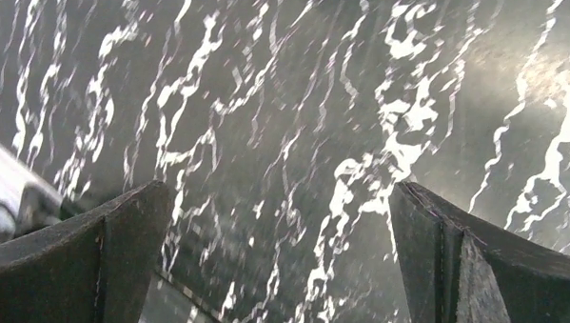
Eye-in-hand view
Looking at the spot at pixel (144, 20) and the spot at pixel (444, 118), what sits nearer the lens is the spot at pixel (444, 118).
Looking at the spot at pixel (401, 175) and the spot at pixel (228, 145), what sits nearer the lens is the spot at pixel (401, 175).
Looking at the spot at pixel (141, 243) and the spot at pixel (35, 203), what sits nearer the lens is the spot at pixel (141, 243).
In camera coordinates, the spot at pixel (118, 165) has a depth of 48.8 cm.
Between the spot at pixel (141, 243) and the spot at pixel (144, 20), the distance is 37.7 cm.
